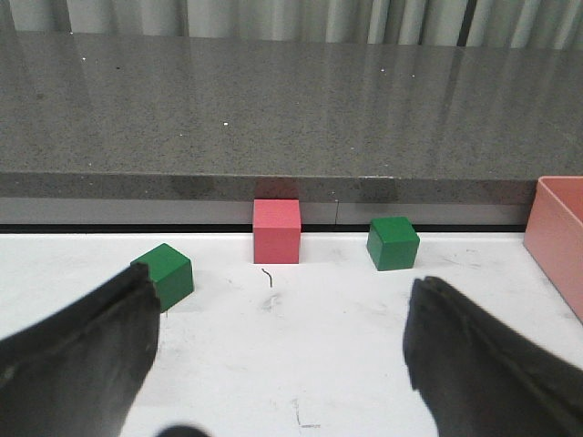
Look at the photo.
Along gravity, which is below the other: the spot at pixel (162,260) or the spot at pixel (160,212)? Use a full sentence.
The one that's lower is the spot at pixel (160,212).
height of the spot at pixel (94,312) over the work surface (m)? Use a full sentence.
Measured up from the work surface, the spot at pixel (94,312) is at 0.332 meters.
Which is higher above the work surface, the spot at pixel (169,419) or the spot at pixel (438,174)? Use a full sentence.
The one that's higher is the spot at pixel (438,174).
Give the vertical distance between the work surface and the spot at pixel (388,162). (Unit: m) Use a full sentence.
Measured up from the work surface, the spot at pixel (388,162) is at 0.094 meters.
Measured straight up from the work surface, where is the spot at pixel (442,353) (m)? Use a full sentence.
Measured up from the work surface, the spot at pixel (442,353) is at 0.318 meters.
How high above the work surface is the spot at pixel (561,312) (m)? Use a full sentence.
Measured up from the work surface, the spot at pixel (561,312) is at 0.000 meters.
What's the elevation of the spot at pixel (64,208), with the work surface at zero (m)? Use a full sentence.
Relative to the work surface, the height of the spot at pixel (64,208) is 0.035 meters.
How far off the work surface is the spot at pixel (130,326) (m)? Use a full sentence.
The spot at pixel (130,326) is 0.320 meters above the work surface.
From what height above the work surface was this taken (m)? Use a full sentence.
The camera is 0.399 meters above the work surface.
